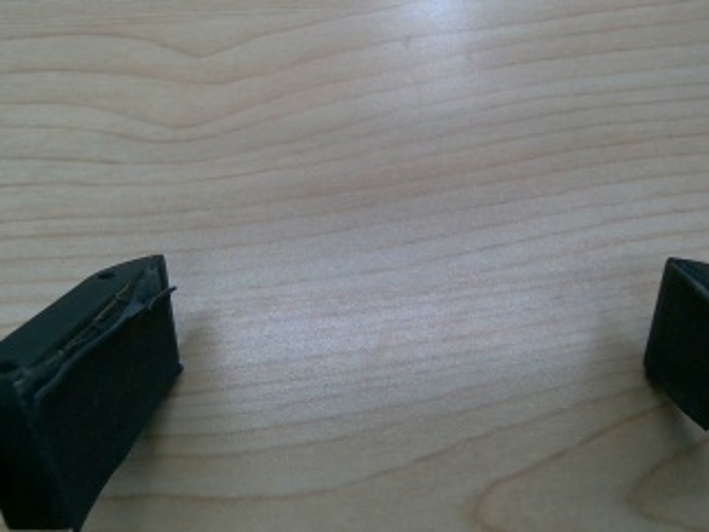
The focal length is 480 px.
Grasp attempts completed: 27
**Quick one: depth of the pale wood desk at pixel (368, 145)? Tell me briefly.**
About 12.8 centimetres.

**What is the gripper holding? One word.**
Nothing

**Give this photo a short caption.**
Open black gripper over a bare surface

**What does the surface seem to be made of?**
Light wood or wood-look laminate

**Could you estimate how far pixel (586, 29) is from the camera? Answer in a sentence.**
It's about 13.9 centimetres away.

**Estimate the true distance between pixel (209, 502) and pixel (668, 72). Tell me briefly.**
Somewhere around 16.3 centimetres.

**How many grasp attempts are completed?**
27 grasp attempts have been completed.

